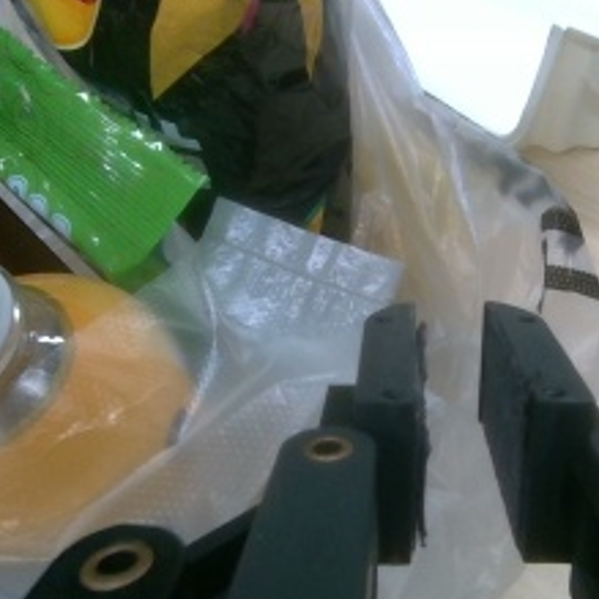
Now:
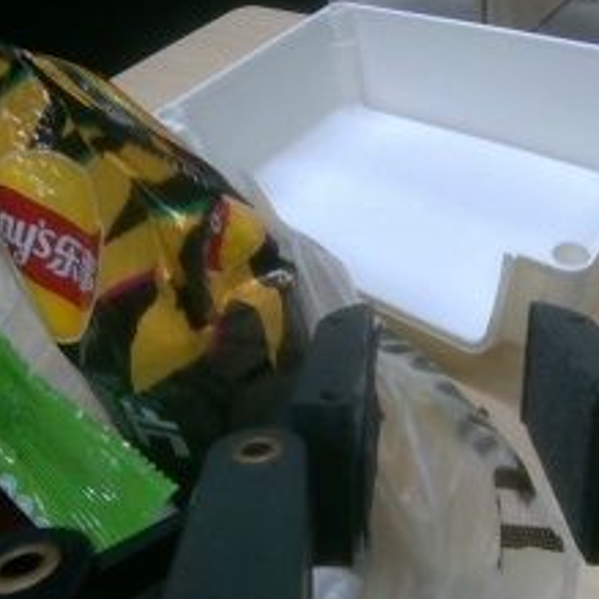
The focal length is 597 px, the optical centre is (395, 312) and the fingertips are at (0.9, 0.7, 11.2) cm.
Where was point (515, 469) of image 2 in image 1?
[565, 211]
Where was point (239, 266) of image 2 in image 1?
out of view
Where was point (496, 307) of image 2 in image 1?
[533, 93]
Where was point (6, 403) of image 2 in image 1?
[10, 95]
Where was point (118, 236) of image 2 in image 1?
out of view
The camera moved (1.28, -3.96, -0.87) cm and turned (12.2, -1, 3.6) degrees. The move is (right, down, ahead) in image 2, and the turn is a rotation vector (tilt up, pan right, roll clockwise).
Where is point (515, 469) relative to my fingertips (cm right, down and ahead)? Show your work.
In image 1: (565, 211)
Lens distortion: small
Corrected for the turn = (565, 211) rotated by (-12.2, 1, -3.6) degrees = (571, 328)
Disparity in y = 328 - 469 = -141 px
Pixels from centre = 328 - 312 = 16 px
Depth = (focal length * move down - pixels from centre * move ahead) / disparity = (597 * (-3.96) - 16 * (-0.87)) / (-141) = (-2364.12 - (-13.92)) / (-141) = -2350.2 / (-141) = 16.7 cm
Right of the camera = (x - centre x) * depth / focal length = (515 - 395) * 16.7 / 597 = 3.4 cm
Down from the camera = (y - centre y) * depth / focal length = (469 - 312) * 16.7 / 597 = 4.4 cm
Offset = (right, down, depth) - fingertips = (3.4, 4.4, 16.7) - (0.9, 0.7, 11.2) = (2.5, 3.7, 5.5) cm
Between the fingers? no
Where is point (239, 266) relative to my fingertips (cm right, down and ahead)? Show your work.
In image 1: out of view, so can't triangulate
Estimated depth ≈ 16.0 cm
Right of the camera = (x - centre x) * depth / focal length = (239 - 395) * 16.0 / 597 = -4.2 cm
Down from the camera = (y - centre y) * depth / focal length = (266 - 312) * 16.0 / 597 = -1.2 cm
Offset = (right, down, depth) - fingertips = (-4.2, -1.2, 16.0) - (0.9, 0.7, 11.2) = (-5.1, -1.9, 4.8) cm
Between the fingers? no
